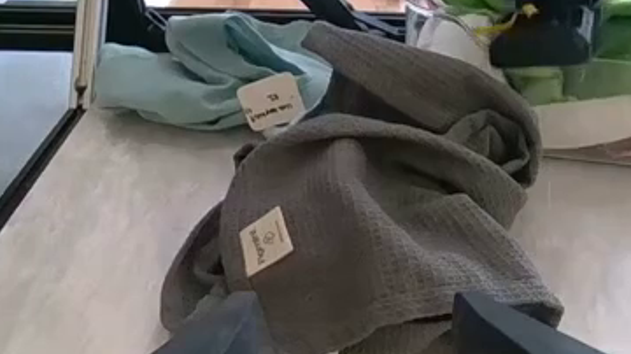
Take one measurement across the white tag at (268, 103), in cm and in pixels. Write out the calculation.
True size ≈ 4.2 cm
Edge pixels: (244, 111), (299, 93)
Size in the image = √((299 − 244)² + (111 − 93)²) = 58 px
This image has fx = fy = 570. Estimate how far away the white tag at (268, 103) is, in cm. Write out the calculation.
Distance = focal length × true size ÷ size in the image = 570 × 4.2 ÷ 58 = 41.3 cm
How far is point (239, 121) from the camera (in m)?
0.433
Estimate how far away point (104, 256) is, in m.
0.343
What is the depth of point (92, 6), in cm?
47.9
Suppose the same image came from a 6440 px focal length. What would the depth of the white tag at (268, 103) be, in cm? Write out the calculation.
Distance = focal length × true size ÷ size in the image = 6440 × 4.2 ÷ 58 = 466.3 cm
